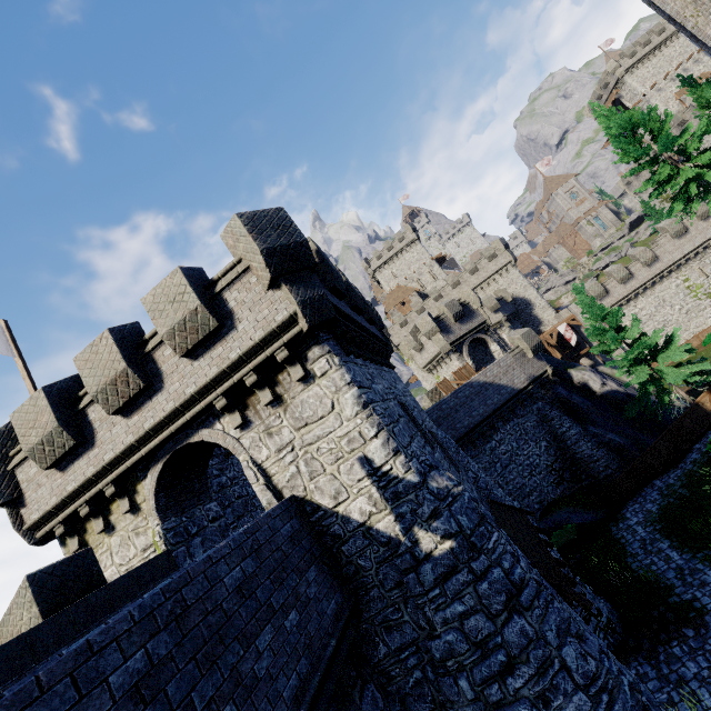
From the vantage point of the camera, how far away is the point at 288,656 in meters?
5.44

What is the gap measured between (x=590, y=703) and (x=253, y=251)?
1101 centimetres

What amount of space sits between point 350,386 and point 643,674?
13.7 metres

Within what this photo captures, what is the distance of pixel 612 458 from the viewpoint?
23000 mm

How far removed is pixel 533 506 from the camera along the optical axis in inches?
889

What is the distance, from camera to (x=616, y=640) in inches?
511

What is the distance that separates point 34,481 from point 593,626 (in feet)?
62.6

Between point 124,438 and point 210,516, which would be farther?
point 210,516

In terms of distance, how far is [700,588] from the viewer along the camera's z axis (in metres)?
12.8

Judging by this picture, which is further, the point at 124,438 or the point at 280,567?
the point at 124,438

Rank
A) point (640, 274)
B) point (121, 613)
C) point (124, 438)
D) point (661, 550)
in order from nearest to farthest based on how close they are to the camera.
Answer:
point (121, 613) → point (124, 438) → point (661, 550) → point (640, 274)

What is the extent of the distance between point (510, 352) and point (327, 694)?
24226mm

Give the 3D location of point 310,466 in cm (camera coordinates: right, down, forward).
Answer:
(-106, 261, 841)

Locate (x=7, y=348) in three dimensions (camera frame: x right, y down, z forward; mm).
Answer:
(-11381, -236, 11617)

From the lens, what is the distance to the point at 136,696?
143 inches

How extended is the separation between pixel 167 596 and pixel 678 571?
18.7 meters

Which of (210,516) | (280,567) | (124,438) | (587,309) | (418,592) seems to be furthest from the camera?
(587,309)

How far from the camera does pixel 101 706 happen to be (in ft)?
11.0

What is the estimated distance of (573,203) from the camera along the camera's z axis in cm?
7850

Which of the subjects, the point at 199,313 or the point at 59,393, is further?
the point at 59,393

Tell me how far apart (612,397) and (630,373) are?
2.43 m

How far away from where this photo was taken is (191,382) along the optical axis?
349 inches

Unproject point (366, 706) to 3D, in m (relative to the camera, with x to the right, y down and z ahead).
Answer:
(0.20, 6.70, 6.80)
